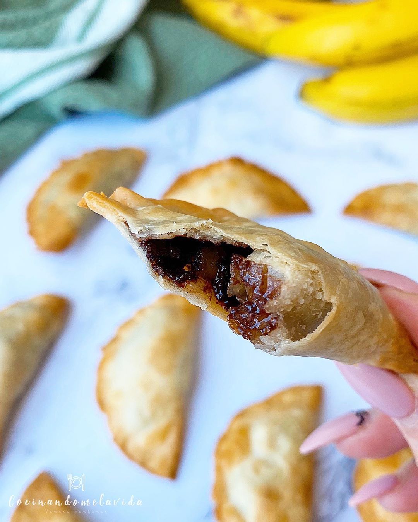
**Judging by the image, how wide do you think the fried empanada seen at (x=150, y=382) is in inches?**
1.8 inches wide.

